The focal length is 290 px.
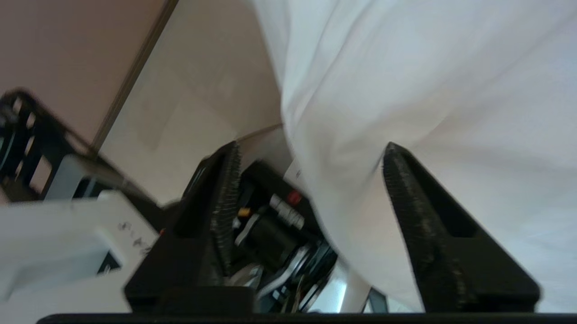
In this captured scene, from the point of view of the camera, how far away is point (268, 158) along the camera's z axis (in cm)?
67.4

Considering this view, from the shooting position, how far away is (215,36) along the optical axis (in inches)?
42.00

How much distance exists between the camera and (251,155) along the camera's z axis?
68.7cm

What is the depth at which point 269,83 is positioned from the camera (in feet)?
3.174

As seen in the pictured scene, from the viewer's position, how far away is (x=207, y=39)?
3.563 ft

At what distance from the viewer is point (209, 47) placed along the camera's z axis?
3.557 ft

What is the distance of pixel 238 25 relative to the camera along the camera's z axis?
1.011 meters
